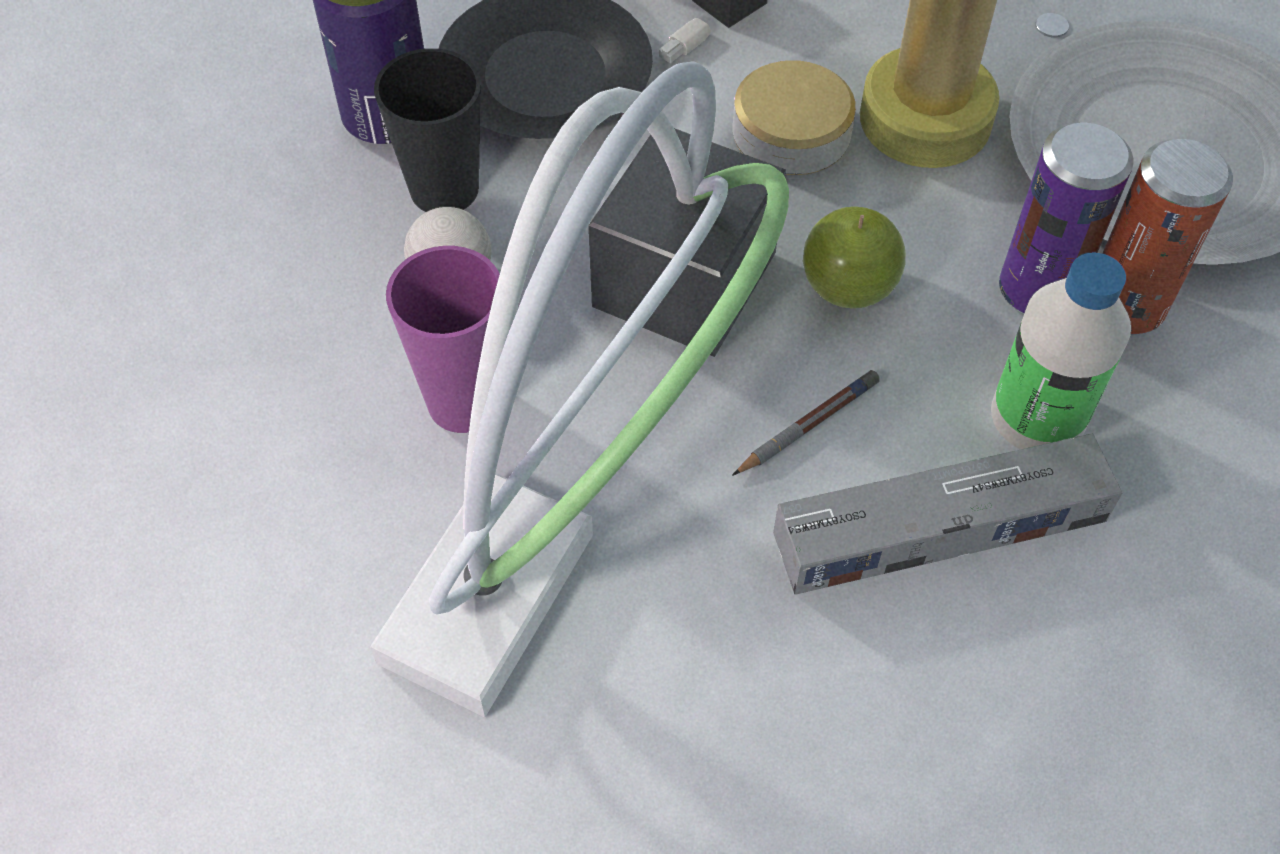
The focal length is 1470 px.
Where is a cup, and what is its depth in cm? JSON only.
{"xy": [444, 307], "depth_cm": 88.7}
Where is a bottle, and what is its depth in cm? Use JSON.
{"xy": [1063, 355], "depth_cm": 82.7}
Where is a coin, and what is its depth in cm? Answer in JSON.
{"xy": [1052, 25], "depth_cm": 111.2}
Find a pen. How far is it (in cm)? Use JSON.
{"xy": [810, 421], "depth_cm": 91.1}
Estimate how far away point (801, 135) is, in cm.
100.6
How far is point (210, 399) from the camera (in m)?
0.931
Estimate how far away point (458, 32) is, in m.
1.087
